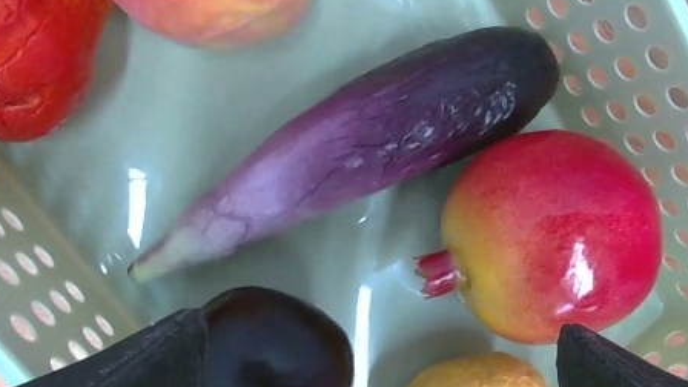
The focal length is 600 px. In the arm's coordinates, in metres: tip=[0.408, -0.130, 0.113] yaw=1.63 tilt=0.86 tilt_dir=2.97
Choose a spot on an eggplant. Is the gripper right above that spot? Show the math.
Eggplant: pixel (467, 91)
Going straight down, the gripper lands at: (323, 293)
Gap right in the picture ≈ 0.040 m
Gap up in the picture ≈ 0.073 m
Picture right, in the arm's axes = (cos(yaw), sin(yaw)) = (cos(1.63), sin(1.63)) = (-0.059, 0.998)
Picture up, in the arm's axes = (-sin(yaw), cos(yaw)) = (-0.998, -0.059)
Move = gap right × picture right + gap up × picture up = 0.040 × (-0.059, 0.998) + 0.073 × (-0.998, -0.059) = (-0.075, 0.036) m
Goal = tip + move = (0.408, -0.130) + (-0.075, 0.036) = (0.333, -0.094) m
Distance to move = √((-0.075)² + 0.036²) = 0.083 m
Lined up (within 0.02 m)? 0.083 ≥ 0.02, so no
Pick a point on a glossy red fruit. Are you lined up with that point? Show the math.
Glossy red fruit: pixel (552, 234)
Going straight down, the gripper lands at: (323, 293)
Gap right in the picture ≈ 0.060 m
Gap up in the picture ≈ 0.026 m
Picture right, in the arm's axes = (cos(yaw), sin(yaw)) = (cos(1.63), sin(1.63)) = (-0.059, 0.998)
Picture up, in the arm's axes = (-sin(yaw), cos(yaw)) = (-0.998, -0.059)
Move = gap right × picture right + gap up × picture up = 0.060 × (-0.059, 0.998) + 0.026 × (-0.998, -0.059) = (-0.029, 0.058) m
Goal = tip + move = (0.408, -0.130) + (-0.029, 0.058) = (0.379, -0.072) m
Distance to move = √((-0.029)² + 0.058²) = 0.065 m
Lined up (within 0.02 m)? 0.065 ≥ 0.02, so no
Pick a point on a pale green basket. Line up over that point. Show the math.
Pale green basket: pixel (16, 237)
Going straight down, the gripper lands at: (323, 293)
Gap right in the picture ≈ -0.101 m
Gap up in the picture ≈ 0.021 m
Picture right, in the arm's axes = (cos(yaw), sin(yaw)) = (cos(1.63), sin(1.63)) = (-0.059, 0.998)
Picture up, in the arm's axes = (-sin(yaw), cos(yaw)) = (-0.998, -0.059)
Move = gap right × picture right + gap up × picture up = -0.101 × (-0.059, 0.998) + 0.021 × (-0.998, -0.059) = (-0.015, -0.102) m
Goal = tip + move = (0.408, -0.130) + (-0.015, -0.102) = (0.393, -0.232) m
Distance to move = √((-0.015)² + (-0.102)²) = 0.103 m
Lined up to begin with (within 0.02 m)? 0.103 ≥ 0.02, so no
